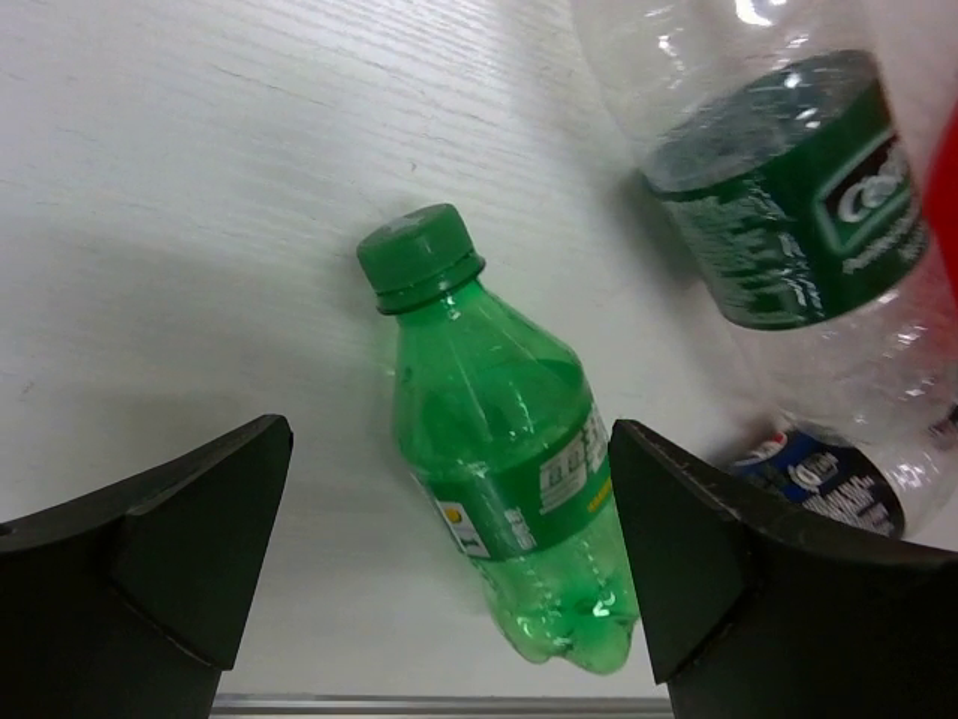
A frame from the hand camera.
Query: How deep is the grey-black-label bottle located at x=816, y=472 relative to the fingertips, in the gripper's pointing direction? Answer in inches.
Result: 1.0
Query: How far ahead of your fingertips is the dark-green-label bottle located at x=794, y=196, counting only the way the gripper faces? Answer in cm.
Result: 4.7
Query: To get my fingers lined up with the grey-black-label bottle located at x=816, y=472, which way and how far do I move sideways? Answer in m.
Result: right 0.134
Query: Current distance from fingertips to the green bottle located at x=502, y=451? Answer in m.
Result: 0.016
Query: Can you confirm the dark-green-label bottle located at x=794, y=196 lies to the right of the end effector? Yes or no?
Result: yes
